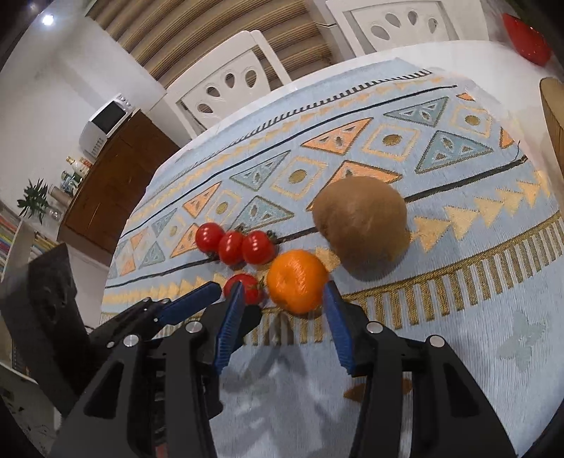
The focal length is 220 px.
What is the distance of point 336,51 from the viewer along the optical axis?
0.845m

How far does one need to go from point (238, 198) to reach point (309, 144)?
100 millimetres

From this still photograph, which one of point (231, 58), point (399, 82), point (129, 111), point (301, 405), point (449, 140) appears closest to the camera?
point (301, 405)

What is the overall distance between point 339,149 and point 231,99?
1.653 ft

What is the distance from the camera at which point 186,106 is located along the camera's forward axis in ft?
1.871

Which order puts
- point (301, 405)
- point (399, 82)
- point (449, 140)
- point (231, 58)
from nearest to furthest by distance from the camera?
point (301, 405) < point (449, 140) < point (399, 82) < point (231, 58)

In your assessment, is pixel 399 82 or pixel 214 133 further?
pixel 214 133

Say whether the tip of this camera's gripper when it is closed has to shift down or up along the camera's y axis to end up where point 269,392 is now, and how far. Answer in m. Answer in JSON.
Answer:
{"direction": "down", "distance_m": 0.080}

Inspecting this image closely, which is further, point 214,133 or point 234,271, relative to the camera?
point 214,133

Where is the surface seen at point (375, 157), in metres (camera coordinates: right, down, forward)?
(0.083, -0.067, 0.173)

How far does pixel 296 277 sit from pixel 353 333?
59 millimetres

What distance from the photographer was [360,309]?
3.55 inches

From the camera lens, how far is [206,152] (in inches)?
14.90

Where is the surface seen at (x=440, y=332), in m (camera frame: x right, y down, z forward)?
(0.094, 0.059, 0.094)

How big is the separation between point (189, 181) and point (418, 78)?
0.388m

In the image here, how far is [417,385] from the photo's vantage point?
0.179ft

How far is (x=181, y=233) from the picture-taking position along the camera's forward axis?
0.279m

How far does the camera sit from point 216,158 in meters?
0.317

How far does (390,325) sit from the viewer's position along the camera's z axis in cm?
11.4

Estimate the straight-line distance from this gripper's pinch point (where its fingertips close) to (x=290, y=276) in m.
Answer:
0.011

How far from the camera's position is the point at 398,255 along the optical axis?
13.1cm

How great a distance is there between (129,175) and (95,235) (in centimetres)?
49.6

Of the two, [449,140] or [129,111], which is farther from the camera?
[129,111]

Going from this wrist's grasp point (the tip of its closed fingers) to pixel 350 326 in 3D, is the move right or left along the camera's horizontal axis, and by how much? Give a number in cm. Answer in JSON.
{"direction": "right", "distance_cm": 2.7}

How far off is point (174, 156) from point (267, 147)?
415 millimetres

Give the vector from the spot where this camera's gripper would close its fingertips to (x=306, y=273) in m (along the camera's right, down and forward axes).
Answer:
(0.014, -0.012, 0.000)

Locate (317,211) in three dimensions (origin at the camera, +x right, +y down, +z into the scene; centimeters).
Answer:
(2.2, -1.3, 13.5)
